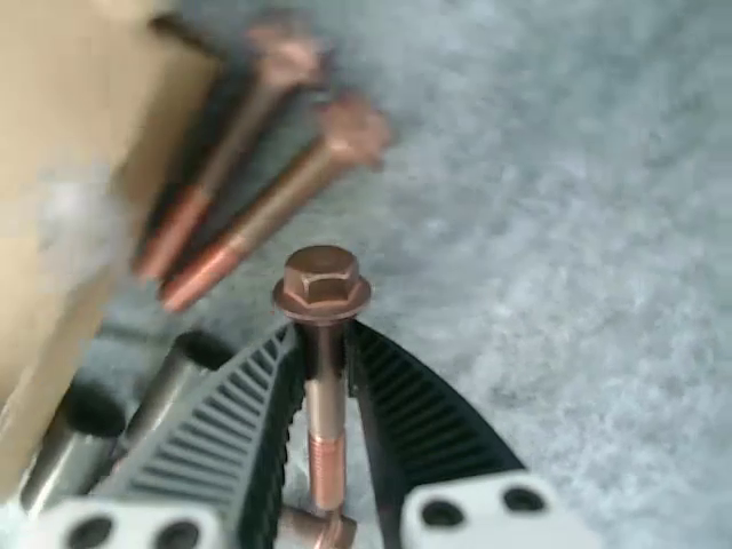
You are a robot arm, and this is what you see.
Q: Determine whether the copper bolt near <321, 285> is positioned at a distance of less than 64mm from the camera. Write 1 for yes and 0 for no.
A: 0
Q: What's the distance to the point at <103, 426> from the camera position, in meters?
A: 0.157m
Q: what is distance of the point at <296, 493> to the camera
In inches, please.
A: 6.5in
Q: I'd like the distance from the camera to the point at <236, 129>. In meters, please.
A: 0.129m
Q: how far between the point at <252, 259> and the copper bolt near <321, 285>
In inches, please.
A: 1.7in
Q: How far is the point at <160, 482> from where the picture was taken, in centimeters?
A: 7.9cm
